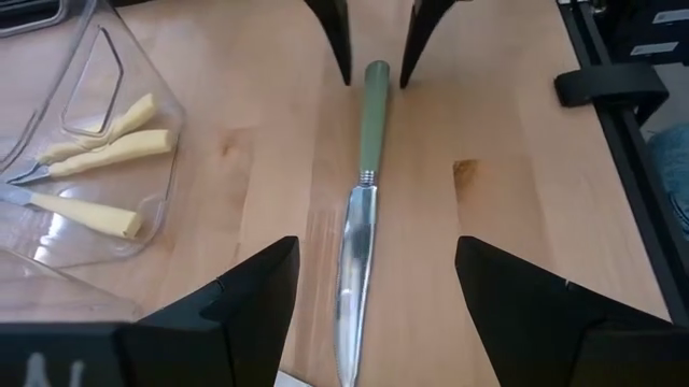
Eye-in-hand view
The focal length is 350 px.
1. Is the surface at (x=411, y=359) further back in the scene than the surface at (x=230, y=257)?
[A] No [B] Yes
[A]
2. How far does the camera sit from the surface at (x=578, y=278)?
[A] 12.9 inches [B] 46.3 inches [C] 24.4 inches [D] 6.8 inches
[D]
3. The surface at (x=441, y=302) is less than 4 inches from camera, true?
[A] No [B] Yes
[A]
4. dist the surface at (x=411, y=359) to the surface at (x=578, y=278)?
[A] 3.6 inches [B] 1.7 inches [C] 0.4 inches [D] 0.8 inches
[A]
